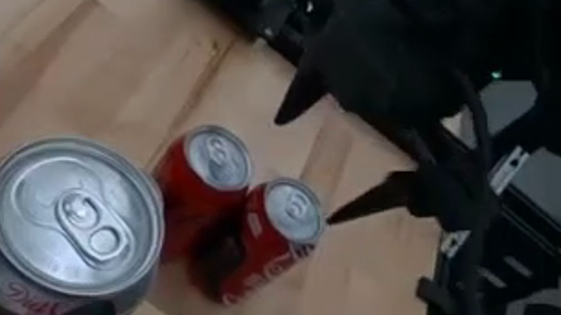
Compute the depth of the spot at (446, 94) in camera coordinates. (in inches) Just the number.
12.3
Say the depth of the silver-topped can at (56, 233). (in inches) Just the number.
6.8
please estimate depth for the spot at (354, 98)
(in inches) Just the number.
12.1
Say the depth of the spot at (219, 236). (in inches) Just the number.
18.0
Which lies at a shorter distance from the camera: the spot at (510, 142) or the spot at (414, 113)?
spot at (414, 113)
What's the depth to the spot at (376, 203)? (in inches) Just the number.
14.4
